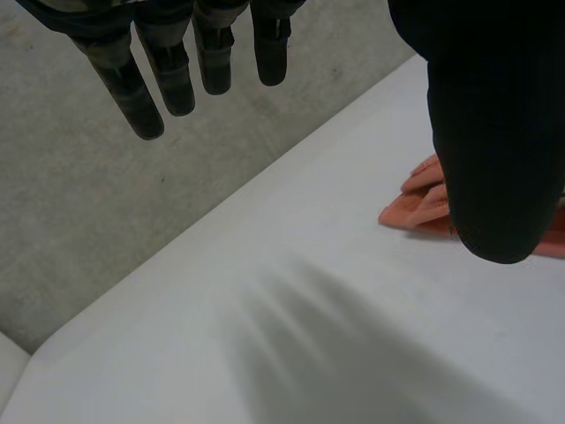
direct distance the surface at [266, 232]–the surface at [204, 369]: 0.188 m
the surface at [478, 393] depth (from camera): 0.147 m
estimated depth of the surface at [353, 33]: 0.740 m
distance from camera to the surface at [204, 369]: 0.270 m
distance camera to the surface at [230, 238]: 0.478 m
